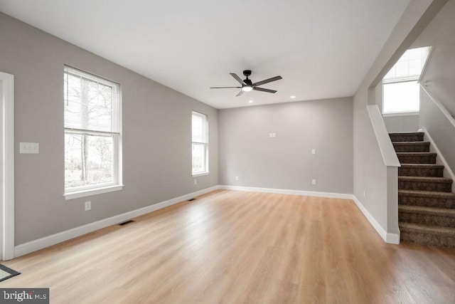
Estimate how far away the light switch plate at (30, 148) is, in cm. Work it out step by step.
Endpoints: (19, 147), (39, 148)
Actual span: about 23.7 cm
Apparent span = sqrt((39 - 19)^2 + (148 - 147)^2) = 20 px
Focal length: about 210 px
Depth = focal length * actual span / apparent span = 210 * 23.7 / 20 = 248.8 cm
